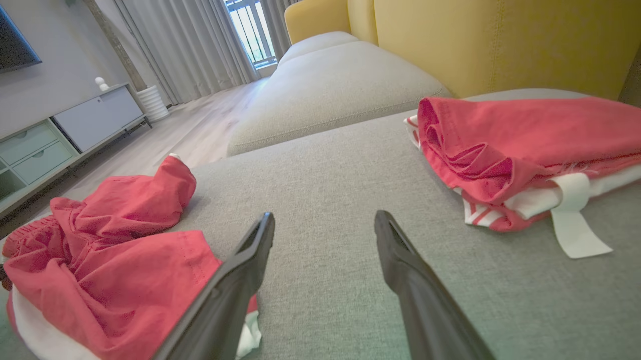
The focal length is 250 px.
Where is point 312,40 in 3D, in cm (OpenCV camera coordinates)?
(-6.7, -128.4, 197.1)

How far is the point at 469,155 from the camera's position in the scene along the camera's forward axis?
185mm

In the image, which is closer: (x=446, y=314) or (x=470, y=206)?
(x=446, y=314)

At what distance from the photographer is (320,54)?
1.175 meters

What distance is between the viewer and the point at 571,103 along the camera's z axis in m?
0.211

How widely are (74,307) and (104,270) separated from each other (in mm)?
31

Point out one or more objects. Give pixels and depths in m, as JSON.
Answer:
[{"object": "garment", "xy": [110, 260], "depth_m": 0.189}, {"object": "yellow backrest", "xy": [475, 39], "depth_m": 0.460}]

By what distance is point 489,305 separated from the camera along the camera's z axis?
135 millimetres

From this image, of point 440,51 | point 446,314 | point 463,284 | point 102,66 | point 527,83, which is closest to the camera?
point 446,314

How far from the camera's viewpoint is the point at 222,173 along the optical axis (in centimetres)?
34.7

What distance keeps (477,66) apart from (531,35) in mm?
92

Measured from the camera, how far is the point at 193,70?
3.303 metres

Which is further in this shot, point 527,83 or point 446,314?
point 527,83

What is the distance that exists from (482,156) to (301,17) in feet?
8.966

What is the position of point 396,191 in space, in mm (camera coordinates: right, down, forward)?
(68, -8, 222)

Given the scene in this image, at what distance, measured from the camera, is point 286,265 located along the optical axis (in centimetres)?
18.6

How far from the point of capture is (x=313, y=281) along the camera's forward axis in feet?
0.559

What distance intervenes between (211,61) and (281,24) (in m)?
1.057
